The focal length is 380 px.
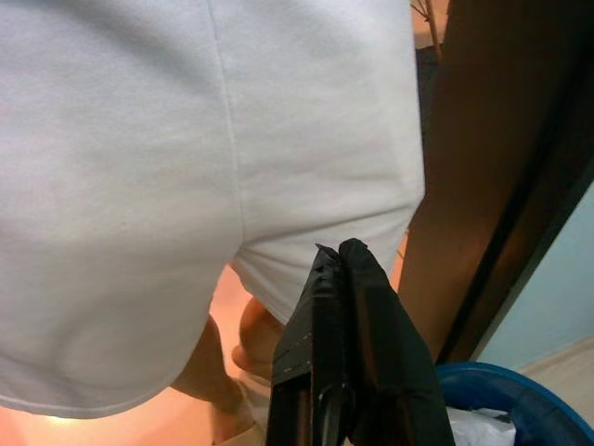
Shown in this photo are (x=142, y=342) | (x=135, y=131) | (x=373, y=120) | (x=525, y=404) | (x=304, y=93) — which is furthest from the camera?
(x=525, y=404)

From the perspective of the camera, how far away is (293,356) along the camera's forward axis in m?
0.072

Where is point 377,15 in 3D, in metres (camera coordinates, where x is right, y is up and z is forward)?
(0.035, 0.095, 0.174)

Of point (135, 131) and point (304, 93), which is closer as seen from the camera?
point (135, 131)

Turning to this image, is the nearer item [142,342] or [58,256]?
[58,256]

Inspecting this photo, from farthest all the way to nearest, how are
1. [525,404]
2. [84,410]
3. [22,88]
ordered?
[525,404] > [84,410] > [22,88]

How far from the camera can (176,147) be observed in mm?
154

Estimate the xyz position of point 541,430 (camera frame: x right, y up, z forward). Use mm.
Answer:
(344, -300, 538)

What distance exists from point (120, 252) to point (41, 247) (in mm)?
31

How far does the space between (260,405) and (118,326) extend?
0.679 meters

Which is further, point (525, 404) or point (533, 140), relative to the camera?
point (525, 404)

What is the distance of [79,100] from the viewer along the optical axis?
0.128 meters

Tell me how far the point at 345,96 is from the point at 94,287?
15.6 cm

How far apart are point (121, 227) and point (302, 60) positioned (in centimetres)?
10.6

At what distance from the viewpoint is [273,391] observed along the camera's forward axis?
70 millimetres

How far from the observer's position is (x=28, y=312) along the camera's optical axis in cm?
18.6

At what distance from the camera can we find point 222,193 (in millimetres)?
181

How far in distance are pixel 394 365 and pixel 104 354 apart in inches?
9.05

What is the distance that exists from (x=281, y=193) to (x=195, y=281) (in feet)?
0.260

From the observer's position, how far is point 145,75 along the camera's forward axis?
5.26 inches

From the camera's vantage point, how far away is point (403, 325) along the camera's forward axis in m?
0.071

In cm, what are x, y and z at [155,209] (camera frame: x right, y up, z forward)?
(-6.4, 0.5, 16.6)

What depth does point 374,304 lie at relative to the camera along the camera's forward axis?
0.074 metres
